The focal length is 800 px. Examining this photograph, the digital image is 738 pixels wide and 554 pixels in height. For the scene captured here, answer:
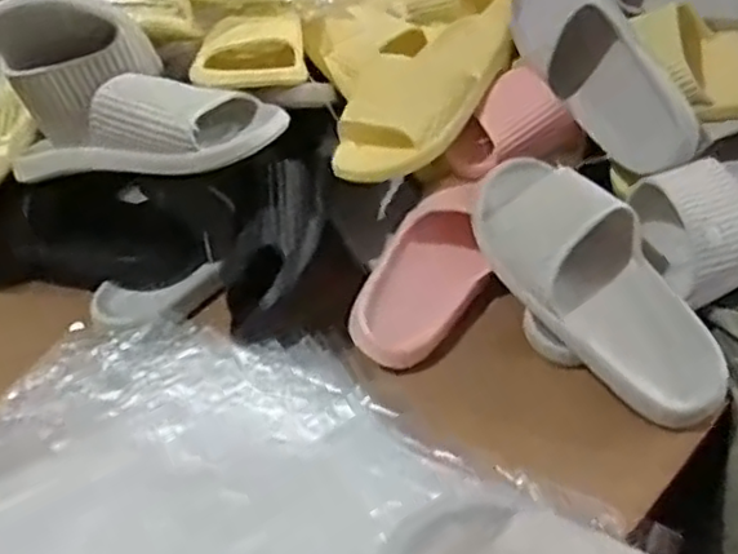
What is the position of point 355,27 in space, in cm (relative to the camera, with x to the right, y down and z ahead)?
(-1.2, -25.9, 82.9)

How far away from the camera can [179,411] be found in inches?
24.99

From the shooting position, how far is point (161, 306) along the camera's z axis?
2.493 feet

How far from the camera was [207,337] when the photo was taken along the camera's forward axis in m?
0.694

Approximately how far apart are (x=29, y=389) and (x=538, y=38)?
0.529 metres

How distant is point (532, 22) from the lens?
769 millimetres

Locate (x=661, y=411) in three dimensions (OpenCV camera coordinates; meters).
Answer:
(0.215, 0.098, 0.574)

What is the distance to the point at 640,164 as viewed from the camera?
716mm

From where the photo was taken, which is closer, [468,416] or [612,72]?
[468,416]

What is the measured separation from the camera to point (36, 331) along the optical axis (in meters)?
0.799

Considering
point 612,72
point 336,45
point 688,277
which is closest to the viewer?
point 688,277

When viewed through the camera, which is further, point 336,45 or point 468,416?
point 336,45

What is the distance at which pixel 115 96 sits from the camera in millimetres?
695

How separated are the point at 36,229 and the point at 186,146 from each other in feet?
0.864

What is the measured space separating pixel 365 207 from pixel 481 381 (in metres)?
0.291

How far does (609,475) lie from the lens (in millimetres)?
556

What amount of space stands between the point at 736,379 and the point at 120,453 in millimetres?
455

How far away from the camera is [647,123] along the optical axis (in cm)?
70.1

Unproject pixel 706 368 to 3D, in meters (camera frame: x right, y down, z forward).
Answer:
(0.253, 0.069, 0.580)

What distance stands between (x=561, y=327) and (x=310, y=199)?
9.82 inches

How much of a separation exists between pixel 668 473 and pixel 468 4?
2.064ft

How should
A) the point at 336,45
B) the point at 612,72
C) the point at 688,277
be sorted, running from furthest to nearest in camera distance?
1. the point at 336,45
2. the point at 612,72
3. the point at 688,277

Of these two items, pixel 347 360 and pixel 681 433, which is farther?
pixel 347 360
